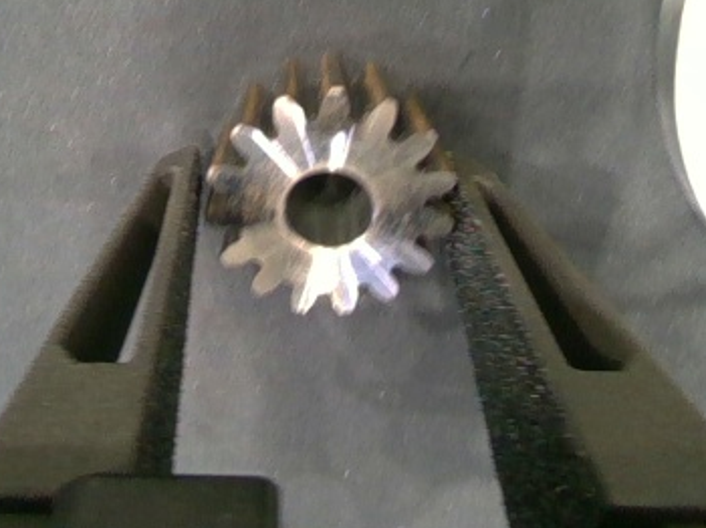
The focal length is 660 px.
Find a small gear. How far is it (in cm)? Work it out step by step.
Location: (333, 192)
Edge pixels: (239, 215), (454, 178)
Size in the image = √((454 − 239)² + (215 − 178)²) = 218 px
Real size ≈ 3.7 cm
Distance = focal length × real size ÷ size in the image = 660 × 3.7 ÷ 218 = 11.2 cm
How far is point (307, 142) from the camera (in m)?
0.109
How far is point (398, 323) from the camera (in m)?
0.153
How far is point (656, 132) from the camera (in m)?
0.129
